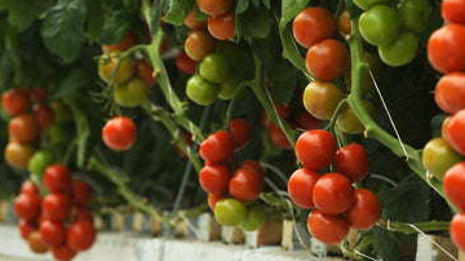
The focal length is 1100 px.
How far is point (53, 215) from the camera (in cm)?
251.0
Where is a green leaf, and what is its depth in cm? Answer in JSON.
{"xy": [65, 27], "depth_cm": 224.7}
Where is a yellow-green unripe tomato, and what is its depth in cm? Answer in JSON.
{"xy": [439, 156], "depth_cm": 143.4}
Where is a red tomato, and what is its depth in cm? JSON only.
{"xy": [452, 48], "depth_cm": 138.5}
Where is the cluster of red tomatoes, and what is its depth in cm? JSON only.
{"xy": [332, 186], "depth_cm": 157.2}
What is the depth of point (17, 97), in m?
2.64
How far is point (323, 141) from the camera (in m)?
1.62
